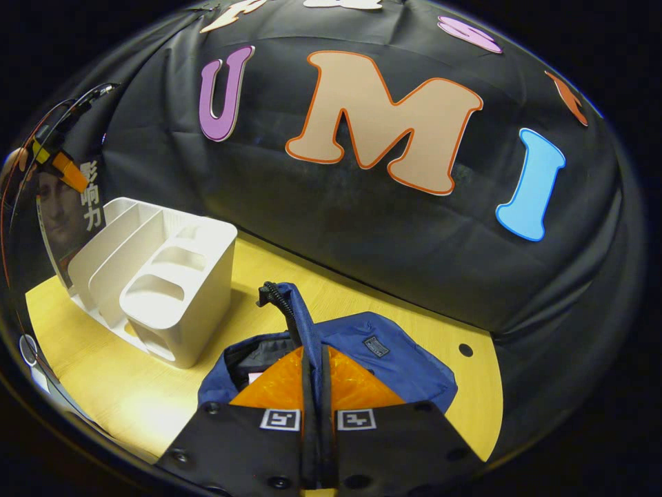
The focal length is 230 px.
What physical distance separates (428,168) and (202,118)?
1.701ft

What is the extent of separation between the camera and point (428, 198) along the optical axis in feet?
1.323

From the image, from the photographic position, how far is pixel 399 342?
388 millimetres

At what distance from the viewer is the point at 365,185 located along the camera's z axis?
0.429m

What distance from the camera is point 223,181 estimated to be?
1.606 ft

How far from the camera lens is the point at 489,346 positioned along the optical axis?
1.672ft

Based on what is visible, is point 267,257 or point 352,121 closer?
point 352,121

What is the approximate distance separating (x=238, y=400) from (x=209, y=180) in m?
0.574

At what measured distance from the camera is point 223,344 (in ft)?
1.096

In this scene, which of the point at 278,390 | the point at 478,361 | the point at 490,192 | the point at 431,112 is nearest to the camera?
the point at 278,390

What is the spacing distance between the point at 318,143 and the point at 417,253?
351 mm

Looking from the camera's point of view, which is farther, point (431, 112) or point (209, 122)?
point (209, 122)

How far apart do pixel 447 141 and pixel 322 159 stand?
253 millimetres

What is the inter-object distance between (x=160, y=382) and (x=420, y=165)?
0.632 meters

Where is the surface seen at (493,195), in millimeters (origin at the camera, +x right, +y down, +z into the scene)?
(335, -125, 350)

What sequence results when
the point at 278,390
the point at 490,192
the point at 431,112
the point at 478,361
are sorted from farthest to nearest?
the point at 478,361, the point at 490,192, the point at 431,112, the point at 278,390

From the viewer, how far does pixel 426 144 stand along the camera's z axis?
336 mm

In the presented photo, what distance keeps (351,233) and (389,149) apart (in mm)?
236

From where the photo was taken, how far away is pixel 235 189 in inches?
19.83

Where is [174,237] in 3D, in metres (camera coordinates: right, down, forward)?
(-0.258, -0.024, 0.298)

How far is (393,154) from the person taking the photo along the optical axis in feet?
1.208

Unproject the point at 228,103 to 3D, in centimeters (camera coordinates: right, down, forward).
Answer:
(-21.5, -36.2, 34.1)

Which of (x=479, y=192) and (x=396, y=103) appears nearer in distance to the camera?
(x=396, y=103)
